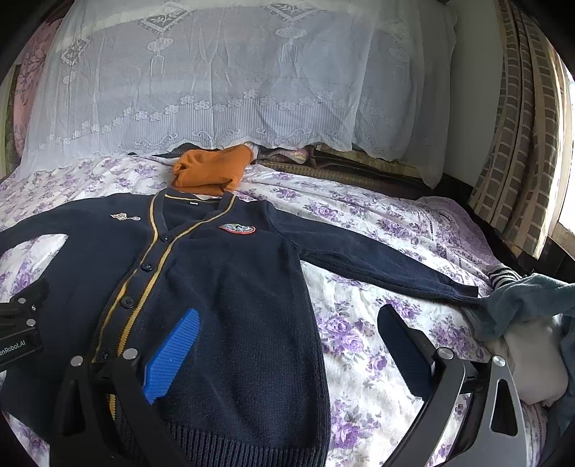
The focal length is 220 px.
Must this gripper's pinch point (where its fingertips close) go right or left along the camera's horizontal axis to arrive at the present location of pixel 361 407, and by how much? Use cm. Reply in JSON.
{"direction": "right", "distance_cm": 5.5}

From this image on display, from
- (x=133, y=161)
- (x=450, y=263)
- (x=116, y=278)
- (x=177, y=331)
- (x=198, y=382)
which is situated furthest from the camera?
(x=133, y=161)

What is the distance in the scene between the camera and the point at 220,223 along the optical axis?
1.046ft

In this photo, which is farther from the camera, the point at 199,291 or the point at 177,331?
the point at 199,291

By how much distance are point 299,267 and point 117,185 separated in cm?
45.2

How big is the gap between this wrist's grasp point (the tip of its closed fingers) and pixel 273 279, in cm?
11.3

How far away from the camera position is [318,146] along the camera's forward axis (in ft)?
2.218

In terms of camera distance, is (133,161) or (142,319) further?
(133,161)

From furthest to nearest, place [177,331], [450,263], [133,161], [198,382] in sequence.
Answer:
[133,161] > [450,263] > [198,382] > [177,331]

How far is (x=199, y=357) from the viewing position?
141 mm

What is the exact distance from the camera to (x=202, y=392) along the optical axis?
11.5cm

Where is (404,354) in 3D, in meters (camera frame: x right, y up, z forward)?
(0.050, -0.047, 0.078)

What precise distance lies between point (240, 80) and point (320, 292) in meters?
0.693

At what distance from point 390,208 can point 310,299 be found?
0.366 m

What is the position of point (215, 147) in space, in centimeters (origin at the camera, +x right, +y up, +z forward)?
(-25.3, 33.4, 66.9)

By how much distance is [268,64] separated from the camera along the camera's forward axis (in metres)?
0.529

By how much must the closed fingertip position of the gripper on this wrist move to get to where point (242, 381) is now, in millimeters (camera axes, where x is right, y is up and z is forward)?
(-35, -62, 6)

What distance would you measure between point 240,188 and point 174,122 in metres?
0.426

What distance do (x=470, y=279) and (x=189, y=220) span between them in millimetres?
528

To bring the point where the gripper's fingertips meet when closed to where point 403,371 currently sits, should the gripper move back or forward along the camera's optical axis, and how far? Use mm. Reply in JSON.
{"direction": "back", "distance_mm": 54}

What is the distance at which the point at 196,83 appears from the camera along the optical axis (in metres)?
0.544

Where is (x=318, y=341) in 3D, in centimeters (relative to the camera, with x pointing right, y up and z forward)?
(2.6, -8.4, 17.9)

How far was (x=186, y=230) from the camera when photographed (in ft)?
0.936

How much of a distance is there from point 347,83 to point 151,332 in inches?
30.26

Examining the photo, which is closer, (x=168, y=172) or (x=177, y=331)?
(x=177, y=331)

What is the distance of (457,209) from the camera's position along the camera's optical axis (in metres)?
0.554

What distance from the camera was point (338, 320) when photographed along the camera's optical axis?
0.691ft
